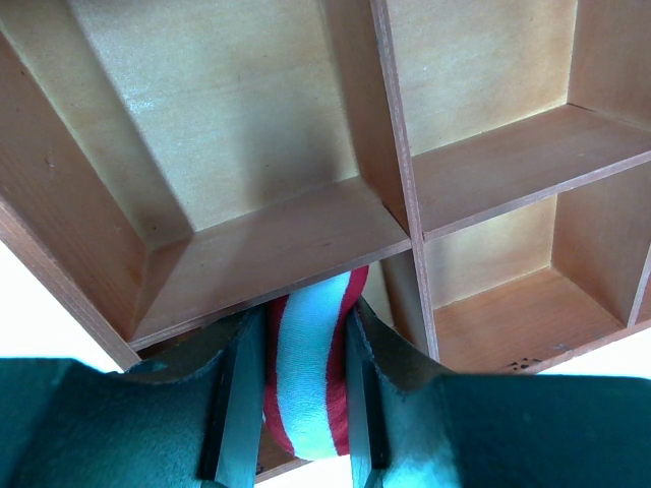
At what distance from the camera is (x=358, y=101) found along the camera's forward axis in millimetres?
115

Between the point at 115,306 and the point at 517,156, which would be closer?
the point at 115,306

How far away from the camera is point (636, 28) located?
117mm

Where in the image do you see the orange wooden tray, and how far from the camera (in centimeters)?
(254, 244), 12.8 centimeters

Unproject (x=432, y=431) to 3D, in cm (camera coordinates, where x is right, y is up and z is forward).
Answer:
(0.9, -1.6, 3.5)

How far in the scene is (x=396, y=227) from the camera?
0.382 ft

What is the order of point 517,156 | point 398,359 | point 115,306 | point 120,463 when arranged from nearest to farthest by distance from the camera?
1. point 120,463
2. point 398,359
3. point 115,306
4. point 517,156

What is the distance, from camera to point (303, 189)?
0.469 ft

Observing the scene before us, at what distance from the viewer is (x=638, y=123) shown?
0.126m

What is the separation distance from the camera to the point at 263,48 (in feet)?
0.377

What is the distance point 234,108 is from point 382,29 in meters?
0.059

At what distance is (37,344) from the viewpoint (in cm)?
15.4

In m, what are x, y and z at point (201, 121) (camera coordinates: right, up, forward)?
(-0.038, 0.039, 0.122)

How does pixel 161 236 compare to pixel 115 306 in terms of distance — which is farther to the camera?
pixel 161 236

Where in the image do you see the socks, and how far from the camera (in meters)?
(307, 376), 0.116 meters

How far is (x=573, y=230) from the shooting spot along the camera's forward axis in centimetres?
17.4

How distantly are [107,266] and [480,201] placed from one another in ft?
0.357

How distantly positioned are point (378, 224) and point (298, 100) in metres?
0.047

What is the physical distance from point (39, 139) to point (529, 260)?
0.651 feet
